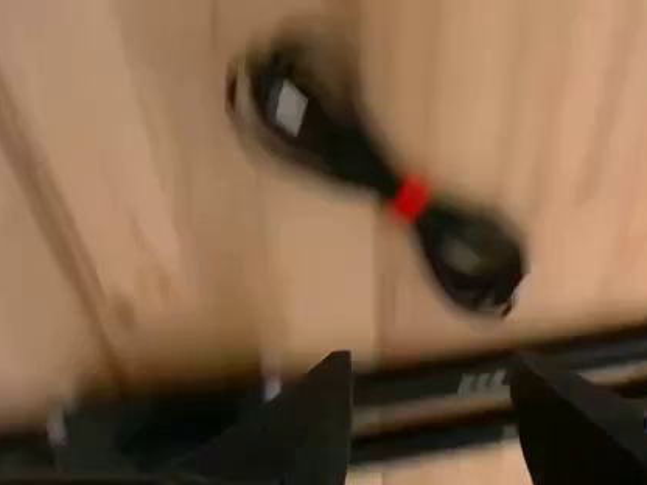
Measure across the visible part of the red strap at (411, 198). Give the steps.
Real span: about 2.2 cm
Opposite edges: (402, 218), (422, 178)
Span in the image = sqrt((422 - 402)^2 + (218 - 178)^2) = 45 px
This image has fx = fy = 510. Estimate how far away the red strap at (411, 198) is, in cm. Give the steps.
Depth = focal length * real span / span in the image = 510 * 2.2 / 45 = 24.9 cm
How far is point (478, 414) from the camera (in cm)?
35.7
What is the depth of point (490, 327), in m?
0.326
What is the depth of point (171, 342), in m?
0.278
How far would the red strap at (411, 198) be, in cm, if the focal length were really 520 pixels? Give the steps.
Depth = focal length * real span / span in the image = 520 * 2.2 / 45 = 25.4 cm
